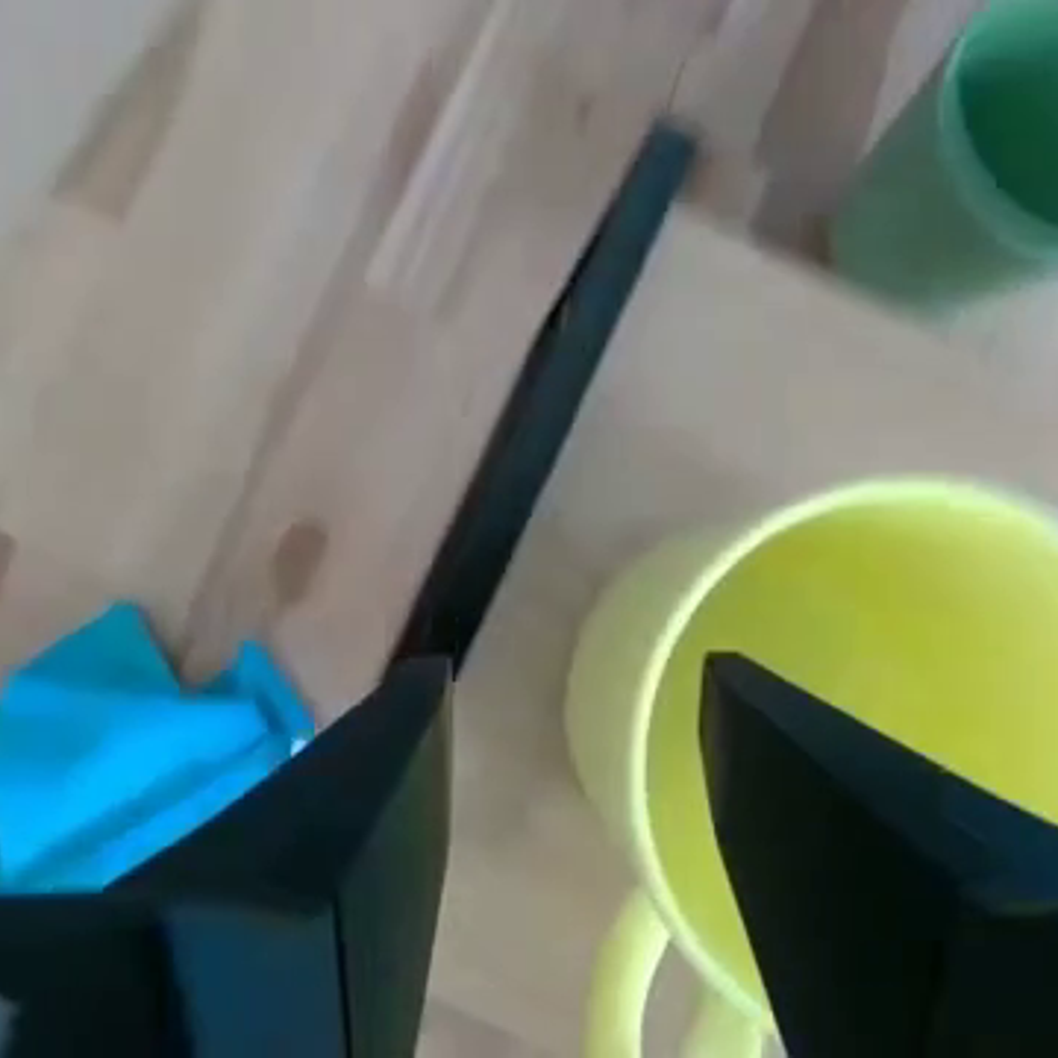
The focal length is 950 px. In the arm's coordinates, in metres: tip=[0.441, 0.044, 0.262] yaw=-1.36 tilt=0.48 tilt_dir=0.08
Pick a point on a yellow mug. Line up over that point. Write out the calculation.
Yellow mug: at (1003, 642)
Going straight down, the gripper lands at: (510, 666)
Gap right in the picture: about 0.079 m
Gap up in the picture: about 0.007 m
Picture right, in the arm's axes = (cos(yaw), sin(yaw)) = (cos(-1.36), sin(-1.36)) = (0.209, -0.978)
Picture up, in the arm's axes = (-sin(yaw), cos(yaw)) = (0.978, 0.209)
Move = gap right * picture right + gap up * picture up = 0.079 * (0.209, -0.978) + 0.007 * (0.978, 0.209) = (0.023, -0.076) m
Target = tip + move = (0.441, 0.044) + (0.023, -0.076) = (0.464, -0.032) m
Distance to move = sqrt(0.023^2 + (-0.076)^2) = 0.079 m
Lined up before moving (within 0.02 m)? 0.079 >= 0.02, so no
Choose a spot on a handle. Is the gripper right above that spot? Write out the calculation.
Handle: at (633, 974)
Going straight down, the gripper lands at: (510, 666)
Gap right in the picture: about 0.030 m
Gap up in the picture: about -0.072 m
Picture right, in the arm's axes = (cos(yaw), sin(yaw)) = (cos(-1.36), sin(-1.36)) = (0.209, -0.978)
Picture up, in the arm's axes = (-sin(yaw), cos(yaw)) = (0.978, 0.209)
Move = gap right * picture right + gap up * picture up = 0.030 * (0.209, -0.978) + (-0.072) * (0.978, 0.209) = (-0.064, -0.044) m
Target = tip + move = (0.441, 0.044) + (-0.064, -0.044) = (0.377, 0.000) m
Distance to move = sqrt((-0.064)^2 + (-0.044)^2) = 0.078 m
Lined up (within 0.02 m)? 0.078 >= 0.02, so no
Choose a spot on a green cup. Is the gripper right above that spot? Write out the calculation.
Green cup: at (1044, 160)
Going straight down, the gripper lands at: (510, 666)
Gap right in the picture: about 0.191 m
Gap up in the picture: about 0.174 m
Picture right, in the arm's axes = (cos(yaw), sin(yaw)) = (cos(-1.36), sin(-1.36)) = (0.209, -0.978)
Picture up, in the arm's axes = (-sin(yaw), cos(yaw)) = (0.978, 0.209)
Move = gap right * picture right + gap up * picture up = 0.191 * (0.209, -0.978) + 0.174 * (0.978, 0.209) = (0.210, -0.150) m
Target = tip + move = (0.441, 0.044) + (0.210, -0.150) = (0.651, -0.106) m
Distance to move = sqrt(0.210^2 + (-0.150)^2) = 0.258 m
Lined up (within 0.02 m)? 0.258 >= 0.02, so no
